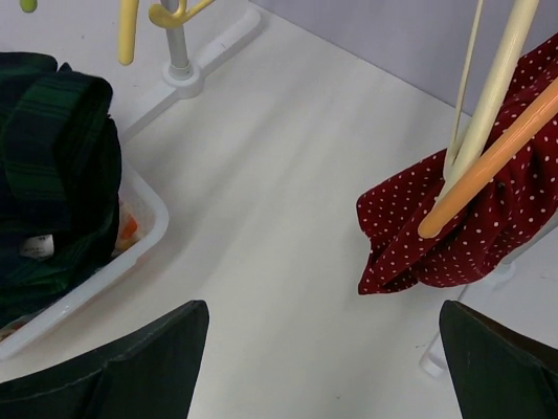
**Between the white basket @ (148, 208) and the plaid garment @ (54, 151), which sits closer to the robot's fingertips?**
plaid garment

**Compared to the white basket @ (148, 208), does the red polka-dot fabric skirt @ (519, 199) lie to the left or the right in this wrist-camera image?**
right

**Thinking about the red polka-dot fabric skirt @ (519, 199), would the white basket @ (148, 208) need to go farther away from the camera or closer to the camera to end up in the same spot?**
closer

